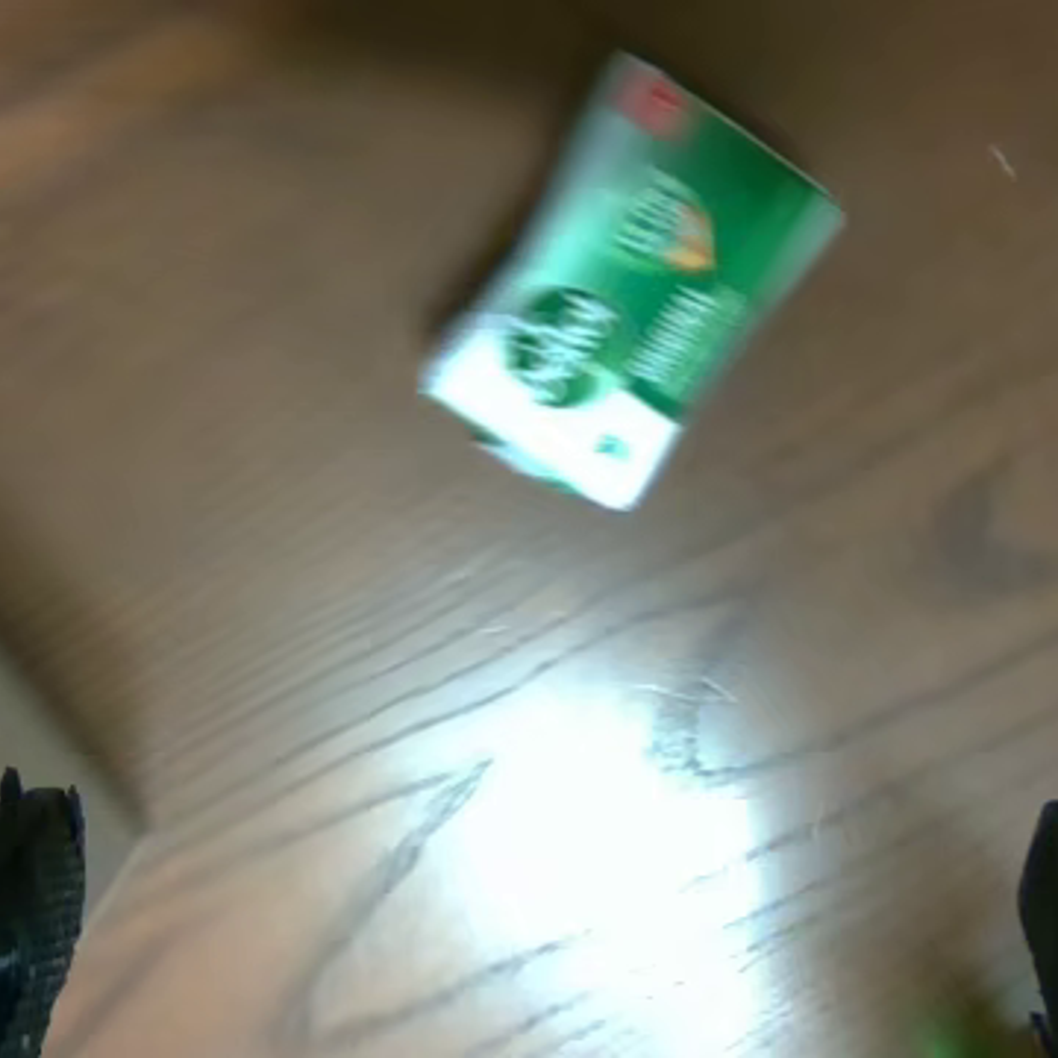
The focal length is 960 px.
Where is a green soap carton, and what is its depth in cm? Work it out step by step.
Location: (686, 224)
Opposite edges: (500, 454), (737, 128)
Size in pixels = √((737 - 500)² + (454 - 128)²) = 403 px
True size ≈ 8.7 cm
Distance = focal length × true size / size in pixels = 960 × 8.7 / 403 = 20.7 cm
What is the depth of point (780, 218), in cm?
20.8
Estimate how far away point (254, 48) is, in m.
0.221
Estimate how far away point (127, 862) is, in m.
0.262
